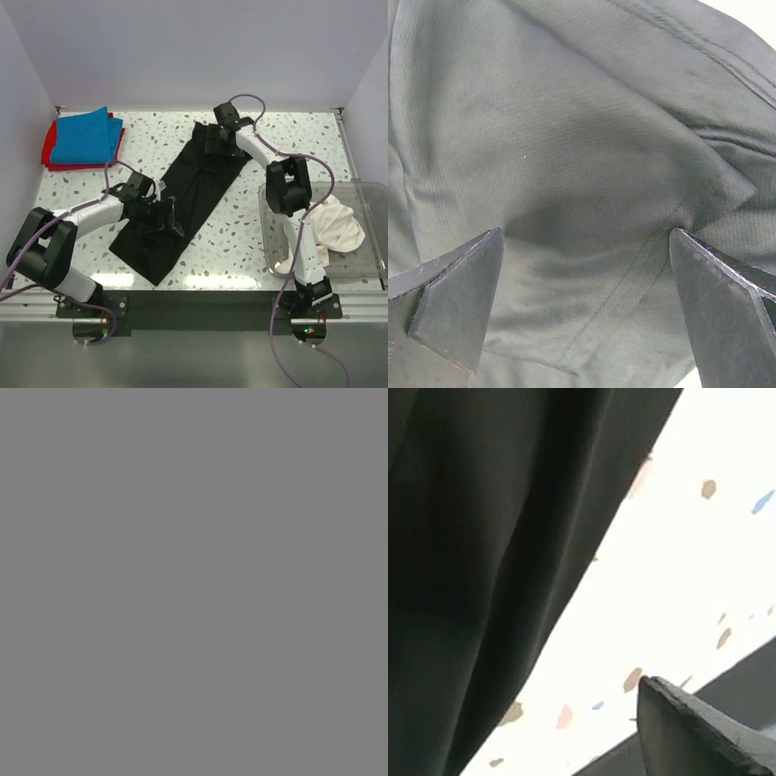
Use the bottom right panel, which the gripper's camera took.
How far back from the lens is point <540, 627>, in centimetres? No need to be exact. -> 18 cm.
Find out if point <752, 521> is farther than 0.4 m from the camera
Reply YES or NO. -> NO.
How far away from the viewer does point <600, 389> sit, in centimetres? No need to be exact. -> 15 cm.
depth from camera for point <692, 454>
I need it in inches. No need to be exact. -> 8 in.
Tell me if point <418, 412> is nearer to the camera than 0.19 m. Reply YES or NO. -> YES.
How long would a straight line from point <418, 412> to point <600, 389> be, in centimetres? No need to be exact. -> 5 cm.
